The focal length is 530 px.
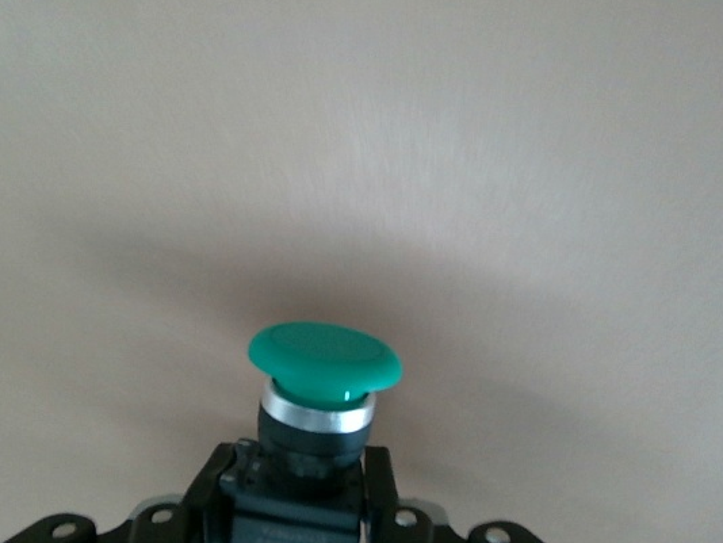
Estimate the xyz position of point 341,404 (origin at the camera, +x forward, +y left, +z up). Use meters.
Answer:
(0.128, 0.005, -0.033)

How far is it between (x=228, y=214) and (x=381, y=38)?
3.57 inches

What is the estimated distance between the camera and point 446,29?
0.663 ft

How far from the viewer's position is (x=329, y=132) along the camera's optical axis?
20.7cm

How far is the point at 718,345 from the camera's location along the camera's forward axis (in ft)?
0.68

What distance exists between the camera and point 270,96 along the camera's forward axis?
0.678ft

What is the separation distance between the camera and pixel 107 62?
20.8 cm

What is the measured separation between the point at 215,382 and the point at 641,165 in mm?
189

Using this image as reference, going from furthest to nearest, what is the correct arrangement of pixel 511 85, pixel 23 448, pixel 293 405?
pixel 23 448 > pixel 511 85 > pixel 293 405

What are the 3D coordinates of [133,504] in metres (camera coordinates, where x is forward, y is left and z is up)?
(0.224, 0.101, -0.103)

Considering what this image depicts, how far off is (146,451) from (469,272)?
157 millimetres

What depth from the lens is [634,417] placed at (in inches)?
8.34

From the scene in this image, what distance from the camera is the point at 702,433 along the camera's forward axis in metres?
0.21

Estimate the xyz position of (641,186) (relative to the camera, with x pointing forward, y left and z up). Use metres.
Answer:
(0.204, -0.106, 0.032)

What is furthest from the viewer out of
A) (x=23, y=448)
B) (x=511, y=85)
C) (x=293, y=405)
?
(x=23, y=448)

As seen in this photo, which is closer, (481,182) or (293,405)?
(293,405)

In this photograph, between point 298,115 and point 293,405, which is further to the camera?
point 298,115

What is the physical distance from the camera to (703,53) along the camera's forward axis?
0.20 meters

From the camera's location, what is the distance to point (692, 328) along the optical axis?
208 millimetres

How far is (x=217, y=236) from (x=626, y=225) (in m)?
0.16

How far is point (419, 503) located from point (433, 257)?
0.340 feet

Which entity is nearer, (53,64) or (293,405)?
(293,405)

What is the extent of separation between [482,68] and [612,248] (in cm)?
8.5
